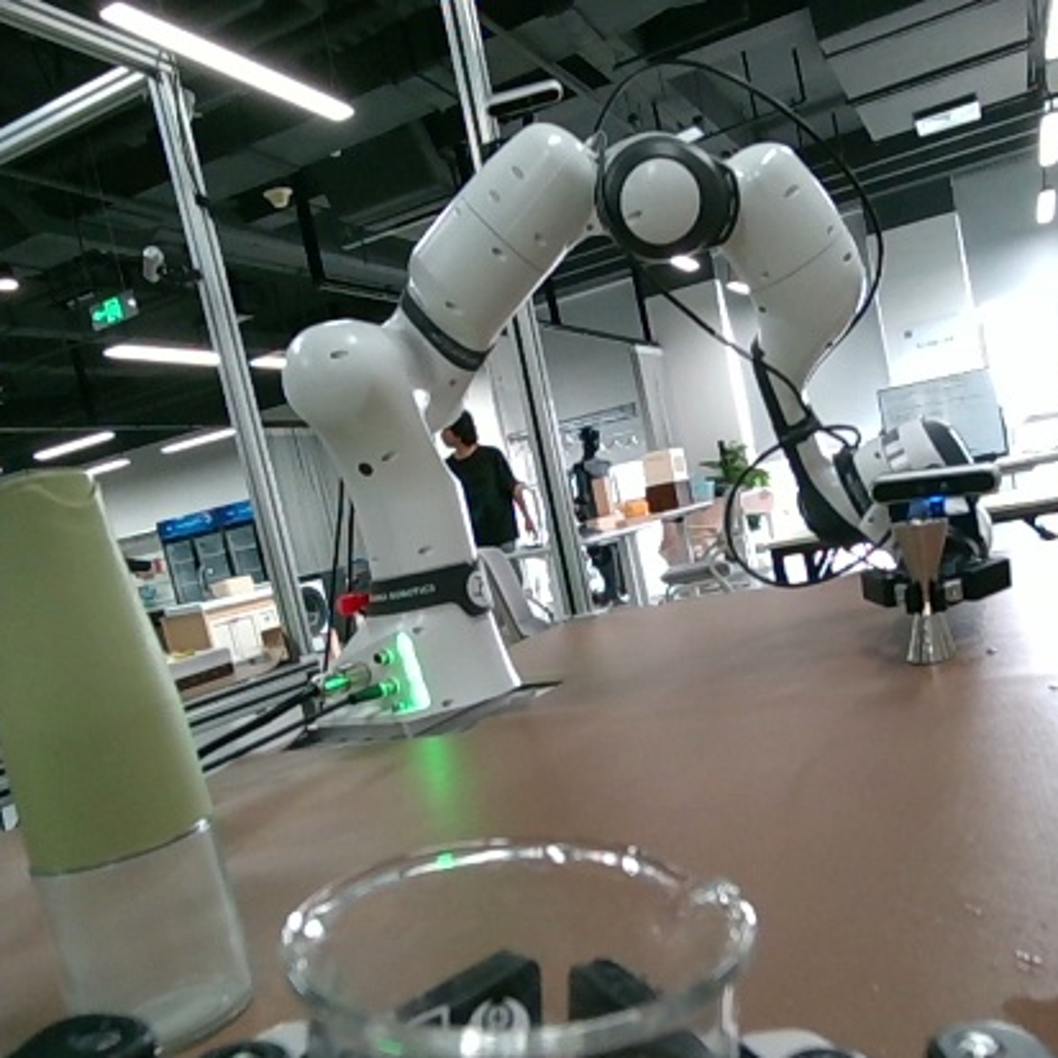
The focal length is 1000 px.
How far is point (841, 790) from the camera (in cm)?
55.3
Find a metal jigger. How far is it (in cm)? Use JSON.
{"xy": [918, 536], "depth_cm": 80.1}
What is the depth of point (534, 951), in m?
0.147
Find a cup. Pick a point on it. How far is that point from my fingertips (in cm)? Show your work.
Where the fingertips would meet: pixel (566, 980), depth ≈ 16.4 cm
Cup: pixel (526, 1043), depth ≈ 10.3 cm
Ahead = object depth - fingertip depth = 10.3 - 16.4 = -6.1 cm
Right of the fingertips ≈ 0.0 cm
Down from the fingertips ≈ -1.5 cm
Total distance = sqrt(ahead^2 + right^2 + down^2) = sqrt((-6.1)^2 + 0.0^2 + (-1.5)^2) = 6.3 cm
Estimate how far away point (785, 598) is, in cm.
143.6
